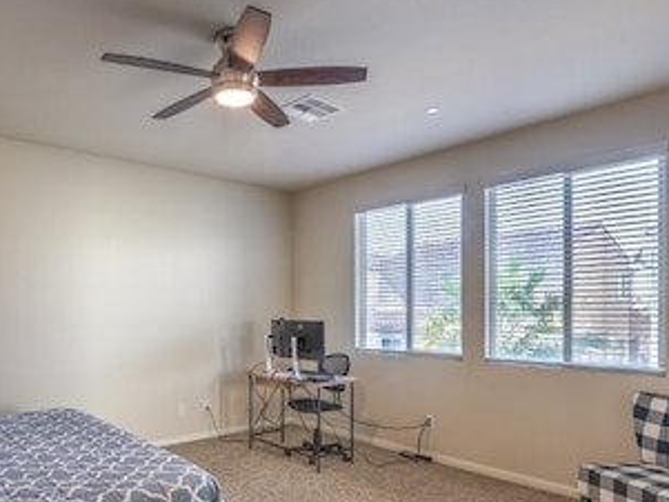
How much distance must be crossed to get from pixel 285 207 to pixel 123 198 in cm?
189

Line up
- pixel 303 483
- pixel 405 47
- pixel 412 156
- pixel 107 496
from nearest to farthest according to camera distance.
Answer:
pixel 107 496, pixel 405 47, pixel 303 483, pixel 412 156

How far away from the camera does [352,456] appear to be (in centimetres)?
438

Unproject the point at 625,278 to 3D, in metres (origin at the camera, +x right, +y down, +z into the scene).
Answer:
(1.81, 0.22, 3.68)

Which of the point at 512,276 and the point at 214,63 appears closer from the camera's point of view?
the point at 214,63

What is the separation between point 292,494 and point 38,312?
241 cm

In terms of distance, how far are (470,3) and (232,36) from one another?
3.38ft

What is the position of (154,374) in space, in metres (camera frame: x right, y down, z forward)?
(-1.67, 1.14, 4.58)

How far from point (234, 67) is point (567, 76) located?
78.0 inches

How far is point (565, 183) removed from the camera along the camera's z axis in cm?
401

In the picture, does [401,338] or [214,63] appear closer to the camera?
[214,63]

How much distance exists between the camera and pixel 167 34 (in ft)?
8.47

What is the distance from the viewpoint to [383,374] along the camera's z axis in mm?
4962

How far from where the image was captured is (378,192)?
17.0ft

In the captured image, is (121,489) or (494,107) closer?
(121,489)

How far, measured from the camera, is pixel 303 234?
5831 mm

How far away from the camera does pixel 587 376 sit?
3.74 m

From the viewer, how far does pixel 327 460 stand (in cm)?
432

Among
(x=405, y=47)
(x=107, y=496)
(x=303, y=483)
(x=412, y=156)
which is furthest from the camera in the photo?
(x=412, y=156)

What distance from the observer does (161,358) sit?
4646mm

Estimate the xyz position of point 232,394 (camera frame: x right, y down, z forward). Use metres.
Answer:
(-1.07, 1.48, 5.18)

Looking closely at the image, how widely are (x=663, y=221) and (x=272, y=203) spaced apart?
3.48 m

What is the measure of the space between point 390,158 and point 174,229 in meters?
2.05
